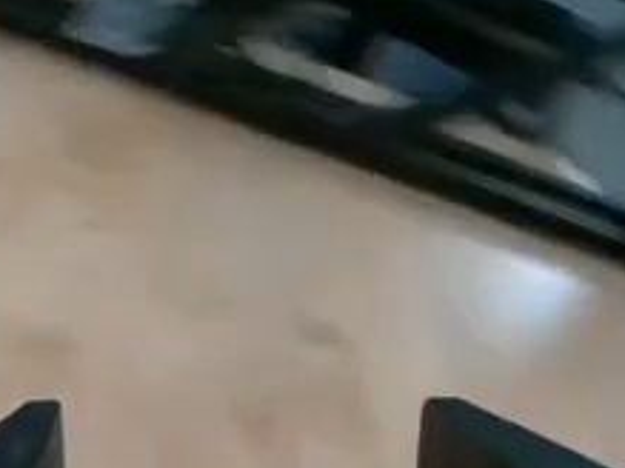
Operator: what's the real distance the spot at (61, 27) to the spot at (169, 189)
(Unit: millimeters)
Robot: 169 millimeters.
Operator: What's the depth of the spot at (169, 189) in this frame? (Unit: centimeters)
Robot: 53.2 centimeters.
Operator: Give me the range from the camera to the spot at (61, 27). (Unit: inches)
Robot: 24.3 inches.
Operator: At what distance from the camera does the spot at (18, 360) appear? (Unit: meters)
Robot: 0.368 meters.
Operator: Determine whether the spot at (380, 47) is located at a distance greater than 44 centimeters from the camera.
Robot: Yes.
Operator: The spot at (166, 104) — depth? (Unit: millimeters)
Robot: 624 millimeters.
